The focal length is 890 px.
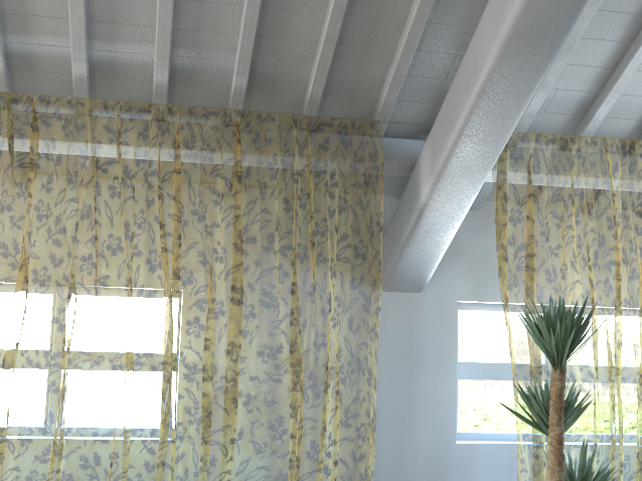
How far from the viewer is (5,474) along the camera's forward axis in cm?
971

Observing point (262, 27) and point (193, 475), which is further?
point (193, 475)

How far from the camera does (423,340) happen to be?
590cm

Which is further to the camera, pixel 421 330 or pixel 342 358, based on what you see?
pixel 342 358

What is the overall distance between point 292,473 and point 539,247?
5.28 metres

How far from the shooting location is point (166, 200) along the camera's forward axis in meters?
10.8

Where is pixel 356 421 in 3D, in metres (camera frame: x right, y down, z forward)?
(0.42, 2.14, 10.65)

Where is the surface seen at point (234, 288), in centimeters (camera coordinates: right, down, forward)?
(-145, 80, 1500)

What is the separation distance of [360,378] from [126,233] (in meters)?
3.19

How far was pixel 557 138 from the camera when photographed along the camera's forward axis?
1138 cm

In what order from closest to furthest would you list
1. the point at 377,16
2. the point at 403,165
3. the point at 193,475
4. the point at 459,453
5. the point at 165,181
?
the point at 377,16, the point at 403,165, the point at 459,453, the point at 193,475, the point at 165,181

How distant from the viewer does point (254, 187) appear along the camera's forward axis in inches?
434

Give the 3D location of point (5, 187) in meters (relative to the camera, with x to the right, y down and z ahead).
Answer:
(-3.78, -0.63, 10.64)

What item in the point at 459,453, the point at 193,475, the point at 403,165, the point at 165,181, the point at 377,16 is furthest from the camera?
the point at 165,181

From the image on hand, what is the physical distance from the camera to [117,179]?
35.4 ft

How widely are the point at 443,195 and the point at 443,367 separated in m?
1.43

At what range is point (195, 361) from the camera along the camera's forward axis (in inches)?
409

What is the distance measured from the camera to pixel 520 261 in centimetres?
1138

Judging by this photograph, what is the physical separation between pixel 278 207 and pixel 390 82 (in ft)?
17.4

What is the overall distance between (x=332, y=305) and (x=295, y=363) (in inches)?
185

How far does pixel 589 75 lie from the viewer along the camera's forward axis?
508 cm

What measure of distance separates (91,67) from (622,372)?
875 cm

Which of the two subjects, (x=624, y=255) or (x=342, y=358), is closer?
(x=342, y=358)
